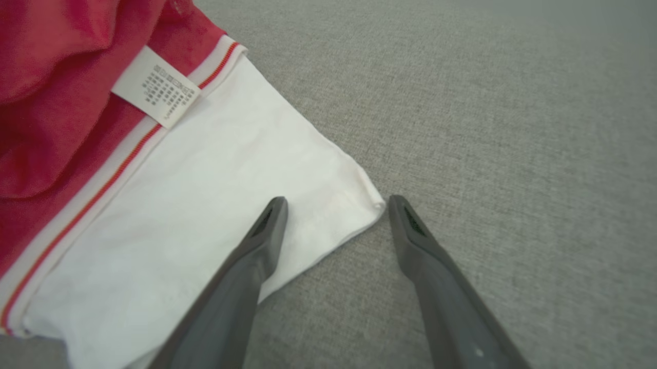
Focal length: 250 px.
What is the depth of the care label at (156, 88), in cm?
11.8
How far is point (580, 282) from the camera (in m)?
0.084
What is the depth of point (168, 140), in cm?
12.3
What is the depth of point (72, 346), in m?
0.080
